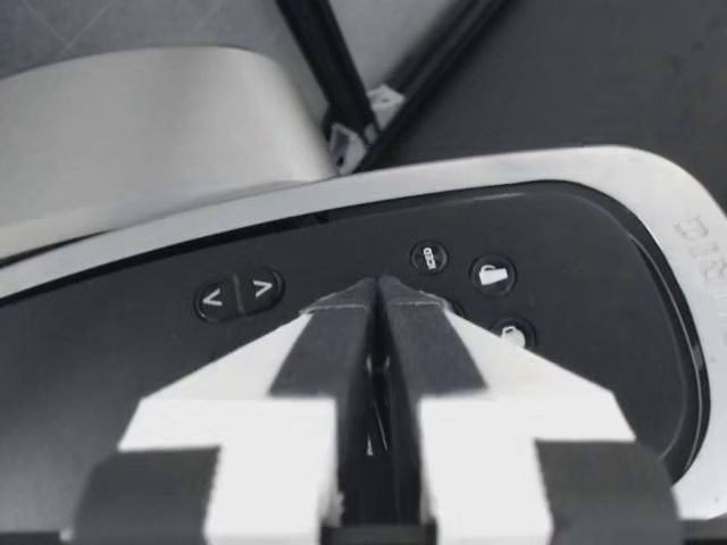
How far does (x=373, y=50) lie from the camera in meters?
0.459

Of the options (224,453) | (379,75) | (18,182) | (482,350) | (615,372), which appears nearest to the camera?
(224,453)

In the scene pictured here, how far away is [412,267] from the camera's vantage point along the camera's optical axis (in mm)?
171

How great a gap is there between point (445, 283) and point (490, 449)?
0.110 m

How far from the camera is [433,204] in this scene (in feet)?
0.581

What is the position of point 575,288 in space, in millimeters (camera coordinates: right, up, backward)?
(44, -5, -169)

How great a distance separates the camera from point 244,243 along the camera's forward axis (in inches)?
6.95

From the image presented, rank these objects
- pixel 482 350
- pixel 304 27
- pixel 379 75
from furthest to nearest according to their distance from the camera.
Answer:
pixel 379 75 > pixel 304 27 > pixel 482 350

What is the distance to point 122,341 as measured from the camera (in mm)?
173

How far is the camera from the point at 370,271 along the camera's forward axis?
0.171m

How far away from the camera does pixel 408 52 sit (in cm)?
50.0

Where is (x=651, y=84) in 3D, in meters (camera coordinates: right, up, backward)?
(0.177, 0.122, -0.482)

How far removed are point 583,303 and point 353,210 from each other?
59 millimetres

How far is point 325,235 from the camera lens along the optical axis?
176 millimetres

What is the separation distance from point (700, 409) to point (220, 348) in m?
0.110

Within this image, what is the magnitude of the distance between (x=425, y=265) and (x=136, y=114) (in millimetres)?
98

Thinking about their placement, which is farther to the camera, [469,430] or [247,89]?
[247,89]

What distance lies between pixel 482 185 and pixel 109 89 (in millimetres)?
113

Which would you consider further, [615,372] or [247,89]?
[247,89]

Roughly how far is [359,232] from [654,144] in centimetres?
35.5

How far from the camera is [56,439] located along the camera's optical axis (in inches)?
6.64

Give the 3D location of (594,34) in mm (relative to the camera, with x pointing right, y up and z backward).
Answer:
(144, 161, -498)

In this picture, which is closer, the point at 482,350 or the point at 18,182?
the point at 482,350
